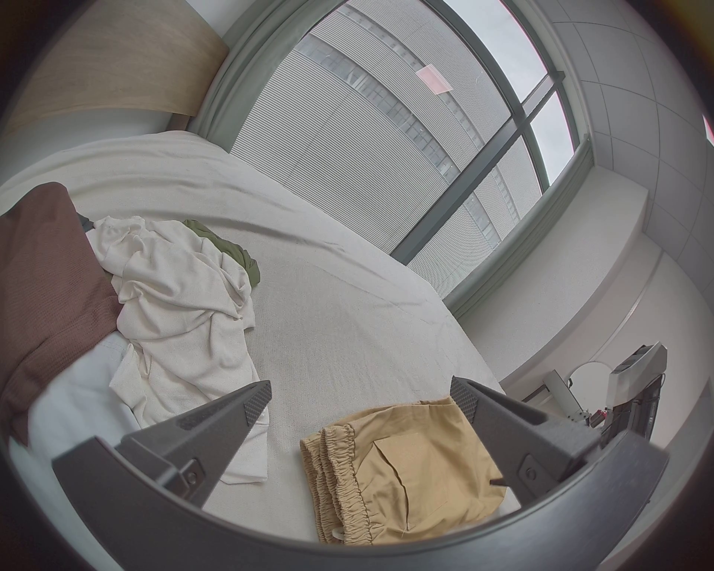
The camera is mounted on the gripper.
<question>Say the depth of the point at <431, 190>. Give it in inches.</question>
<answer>around 50.1 in</answer>
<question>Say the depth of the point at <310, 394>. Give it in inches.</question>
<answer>around 9.2 in</answer>
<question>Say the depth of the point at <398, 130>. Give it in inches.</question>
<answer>around 38.2 in</answer>
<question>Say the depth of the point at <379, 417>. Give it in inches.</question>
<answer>around 8.4 in</answer>
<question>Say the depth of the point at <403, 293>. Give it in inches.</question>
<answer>around 32.4 in</answer>
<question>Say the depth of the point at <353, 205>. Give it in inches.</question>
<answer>around 47.6 in</answer>
